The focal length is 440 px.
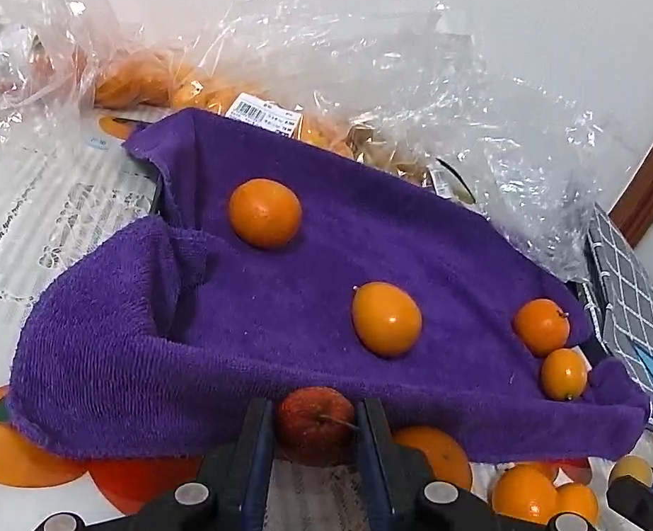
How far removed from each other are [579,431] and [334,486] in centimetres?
15.5

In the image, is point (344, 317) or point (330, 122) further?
point (330, 122)

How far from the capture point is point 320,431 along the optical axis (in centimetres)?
10.7

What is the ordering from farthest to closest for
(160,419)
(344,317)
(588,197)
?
(588,197), (344,317), (160,419)

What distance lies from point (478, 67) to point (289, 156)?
0.288 m

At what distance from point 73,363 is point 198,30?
379 millimetres

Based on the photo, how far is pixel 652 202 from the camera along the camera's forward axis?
1.973 ft

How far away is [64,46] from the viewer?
0.225 meters

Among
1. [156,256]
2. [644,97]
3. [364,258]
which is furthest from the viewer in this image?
[644,97]

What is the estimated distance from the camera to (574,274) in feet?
1.146

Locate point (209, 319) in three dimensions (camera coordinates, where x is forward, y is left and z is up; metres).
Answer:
(0.181, 0.050, -0.023)

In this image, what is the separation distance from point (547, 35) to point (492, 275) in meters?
0.351

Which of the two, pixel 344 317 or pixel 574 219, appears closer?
pixel 344 317

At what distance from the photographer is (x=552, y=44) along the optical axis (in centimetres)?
46.2

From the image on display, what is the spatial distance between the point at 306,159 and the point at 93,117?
0.529 ft

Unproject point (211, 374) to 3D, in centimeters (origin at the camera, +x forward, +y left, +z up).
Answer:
(12.2, 3.4, -3.2)

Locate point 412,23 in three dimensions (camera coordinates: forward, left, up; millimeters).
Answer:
(340, -77, 216)

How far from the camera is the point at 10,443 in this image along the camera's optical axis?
10.0 cm

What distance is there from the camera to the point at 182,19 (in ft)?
1.209

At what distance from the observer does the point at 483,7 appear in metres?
0.421

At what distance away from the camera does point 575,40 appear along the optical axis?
45.8 cm

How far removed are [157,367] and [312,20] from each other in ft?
1.170

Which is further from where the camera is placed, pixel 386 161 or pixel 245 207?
pixel 386 161
